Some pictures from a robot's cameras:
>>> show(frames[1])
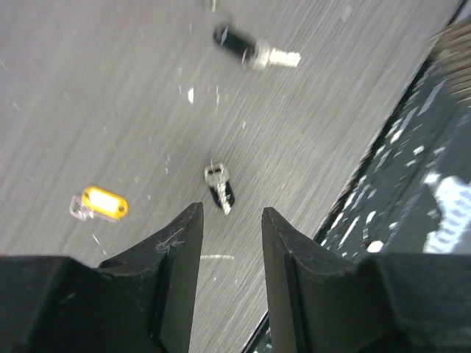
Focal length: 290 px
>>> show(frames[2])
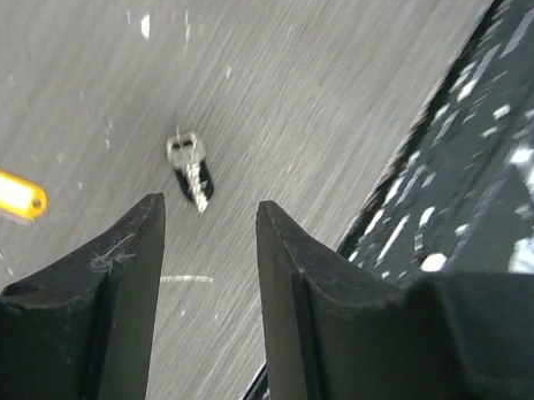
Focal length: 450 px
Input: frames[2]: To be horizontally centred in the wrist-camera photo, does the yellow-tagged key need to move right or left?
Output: Right.
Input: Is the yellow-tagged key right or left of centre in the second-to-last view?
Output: Left.
